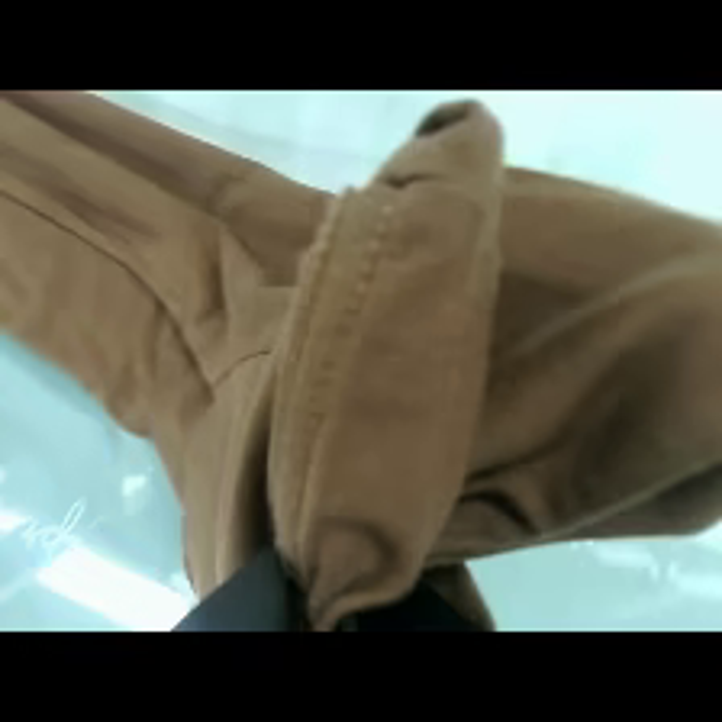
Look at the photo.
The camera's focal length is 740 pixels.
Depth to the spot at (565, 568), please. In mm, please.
Somewhere near 343 millimetres.
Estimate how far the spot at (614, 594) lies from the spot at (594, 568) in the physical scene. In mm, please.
Best guess: 14 millimetres.
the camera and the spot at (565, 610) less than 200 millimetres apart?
Nope
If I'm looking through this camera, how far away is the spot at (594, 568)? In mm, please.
The camera is 338 millimetres from the spot at (594, 568).
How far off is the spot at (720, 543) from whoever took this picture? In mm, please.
Close to 316 millimetres.
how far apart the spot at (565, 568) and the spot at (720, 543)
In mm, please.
Somewhere around 65 millimetres.
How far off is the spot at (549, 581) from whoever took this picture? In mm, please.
Somewhere near 347 millimetres.
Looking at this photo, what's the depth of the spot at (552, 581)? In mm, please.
347 millimetres.
